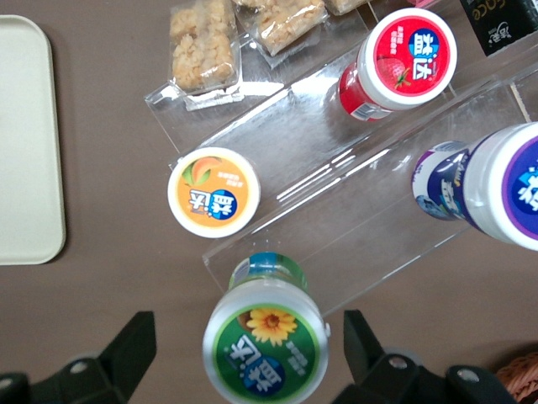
Q: Where does the blue-lidded bottle at x=504, y=184 sit, left or right, with respect to the gripper?
A: right
Q: For the gripper to line up with the blue-lidded bottle at x=504, y=184, what vertical move in the tool frame is needed in centimetres? Use signs: + is up.
A: +6.3
Q: How far is the red-lidded bottle at x=403, y=60 from me, looking through this camera in centimetres?
A: 18.7
Q: So how far away from us is the blue-lidded bottle at x=504, y=184 in this picture in centimetres?
A: 13.1
Q: how far left right up down to get on the red-lidded bottle at x=403, y=60
(Unit: centimetres) Count right and up as positive.
A: (+8.6, +13.1)
Q: Work out how far the gripper fingertips are from the green gum at x=265, y=350. (Unit: centimetres)
A: 2.2
Q: Do you need to move left to be aligned with the orange-lidded bottle at x=213, y=191? Write 1 for yes and 0 for no.
A: 1
Q: How far ahead, along the approach direction, is the orange-lidded bottle at x=213, y=191 from the gripper fingers in centimetres?
A: 4.5
